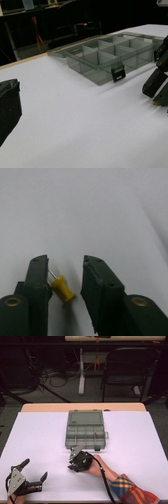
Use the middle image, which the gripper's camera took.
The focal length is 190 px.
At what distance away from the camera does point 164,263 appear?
0.429ft

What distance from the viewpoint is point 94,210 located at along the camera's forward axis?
14.1cm

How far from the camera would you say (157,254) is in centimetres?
13.3

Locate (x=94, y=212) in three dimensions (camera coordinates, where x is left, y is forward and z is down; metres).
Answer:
(-0.007, 0.140, -0.027)

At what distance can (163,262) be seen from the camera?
0.131 metres

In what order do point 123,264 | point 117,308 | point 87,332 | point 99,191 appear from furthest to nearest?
point 99,191, point 123,264, point 87,332, point 117,308

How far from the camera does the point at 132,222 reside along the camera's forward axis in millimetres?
141

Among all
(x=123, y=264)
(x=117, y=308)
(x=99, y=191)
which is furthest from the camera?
(x=99, y=191)

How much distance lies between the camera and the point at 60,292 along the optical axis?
0.106 m

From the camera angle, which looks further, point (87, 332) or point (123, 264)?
point (123, 264)

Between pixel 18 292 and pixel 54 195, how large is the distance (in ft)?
0.286

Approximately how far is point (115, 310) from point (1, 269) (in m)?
0.072

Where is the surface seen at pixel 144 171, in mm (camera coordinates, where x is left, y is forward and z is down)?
(-46, 165, -64)

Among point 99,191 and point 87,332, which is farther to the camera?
point 99,191

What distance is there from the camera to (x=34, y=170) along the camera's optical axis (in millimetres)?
149

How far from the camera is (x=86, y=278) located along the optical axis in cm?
8.9

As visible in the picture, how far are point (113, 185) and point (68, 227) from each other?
0.169 ft

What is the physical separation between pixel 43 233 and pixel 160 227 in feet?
0.259

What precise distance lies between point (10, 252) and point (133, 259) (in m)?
0.078

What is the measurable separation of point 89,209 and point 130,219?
0.029 metres

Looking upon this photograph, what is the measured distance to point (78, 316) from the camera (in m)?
0.107

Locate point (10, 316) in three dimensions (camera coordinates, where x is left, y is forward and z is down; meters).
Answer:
(0.024, 0.058, 0.021)

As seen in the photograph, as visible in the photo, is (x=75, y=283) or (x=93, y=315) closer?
(x=93, y=315)
